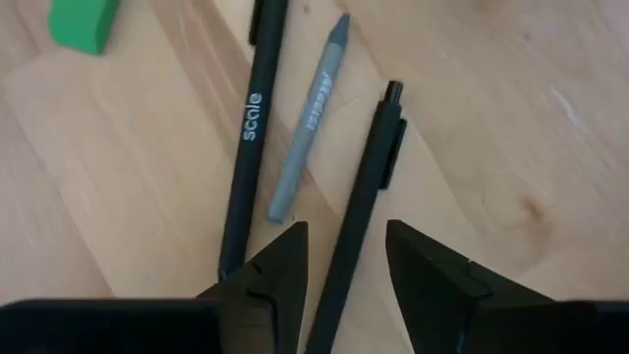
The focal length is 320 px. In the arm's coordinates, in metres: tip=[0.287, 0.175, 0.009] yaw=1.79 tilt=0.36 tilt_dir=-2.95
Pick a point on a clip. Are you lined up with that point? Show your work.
Clip: pixel (395, 152)
Going straight down, the gripper lands at: (342, 226)
Offset right in the picture ≈ 0.022 m
Offset up in the picture ≈ 0.028 m
Picture right, in the arm's axes = (cos(yaw), sin(yaw)) = (cos(1.79), sin(1.79)) = (-0.217, 0.976)
Picture up, in the arm's axes = (-sin(yaw), cos(yaw)) = (-0.976, -0.217)
Move = offset right × picture right + offset up × picture up = 0.022 × (-0.217, 0.976) + 0.028 × (-0.976, -0.217) = (-0.032, 0.015) m
Target = tip + move = (0.287, 0.175) + (-0.032, 0.015) = (0.255, 0.190) m
Distance to move = √((-0.032)² + 0.015²) = 0.035 m
Lined up (within 0.02 m)? 0.035 ≥ 0.02, so no
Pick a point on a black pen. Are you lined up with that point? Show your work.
Black pen: pixel (369, 187)
Going straight down, the gripper lands at: (342, 226)
Offset right in the picture ≈ 0.011 m
Offset up in the picture ≈ 0.015 m
Picture right, in the arm's axes = (cos(yaw), sin(yaw)) = (cos(1.79), sin(1.79)) = (-0.217, 0.976)
Picture up, in the arm's axes = (-sin(yaw), cos(yaw)) = (-0.976, -0.217)
Move = offset right × picture right + offset up × picture up = 0.011 × (-0.217, 0.976) + 0.015 × (-0.976, -0.217) = (-0.017, 0.007) m
Target = tip + move = (0.287, 0.175) + (-0.017, 0.007) = (0.270, 0.182) m
Distance to move = √((-0.017)² + 0.007²) = 0.018 m
Lined up (within 0.02 m)? 0.018 < 0.02, so yes
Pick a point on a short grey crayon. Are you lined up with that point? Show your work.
Short grey crayon: pixel (310, 117)
Going straight down, the gripper lands at: (342, 226)
Offset right in the picture ≈ -0.012 m
Offset up in the picture ≈ 0.042 m
Picture right, in the arm's axes = (cos(yaw), sin(yaw)) = (cos(1.79), sin(1.79)) = (-0.217, 0.976)
Picture up, in the arm's axes = (-sin(yaw), cos(yaw)) = (-0.976, -0.217)
Move = offset right × picture right + offset up × picture up = -0.012 × (-0.217, 0.976) + 0.042 × (-0.976, -0.217) = (-0.038, -0.021) m
Target = tip + move = (0.287, 0.175) + (-0.038, -0.021) = (0.249, 0.154) m
Distance to move = √((-0.038)² + (-0.021)²) = 0.043 m
Lined up (within 0.02 m)? 0.043 ≥ 0.02, so no
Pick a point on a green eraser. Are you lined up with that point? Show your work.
Green eraser: pixel (85, 23)
Going straight down, the gripper lands at: (342, 226)
Offset right in the picture ≈ -0.102 m
Offset up in the picture ≈ 0.080 m
Picture right, in the arm's axes = (cos(yaw), sin(yaw)) = (cos(1.79), sin(1.79)) = (-0.217, 0.976)
Picture up, in the arm's axes = (-sin(yaw), cos(yaw)) = (-0.976, -0.217)
Move = offset right × picture right + offset up × picture up = -0.102 × (-0.217, 0.976) + 0.080 × (-0.976, -0.217) = (-0.056, -0.117) m
Target = tip + move = (0.287, 0.175) + (-0.056, -0.117) = (0.231, 0.058) m
Distance to move = √((-0.056)² + (-0.117)²) = 0.130 m
Lined up (within 0.02 m)? 0.130 ≥ 0.02, so no
